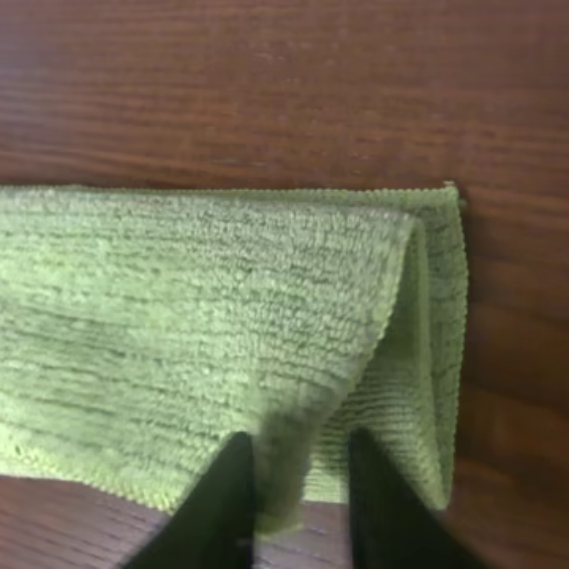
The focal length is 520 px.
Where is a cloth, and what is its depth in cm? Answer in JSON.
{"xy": [155, 331], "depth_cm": 15.8}
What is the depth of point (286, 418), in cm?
13.0
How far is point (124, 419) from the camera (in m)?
0.154
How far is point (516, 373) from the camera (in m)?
0.145
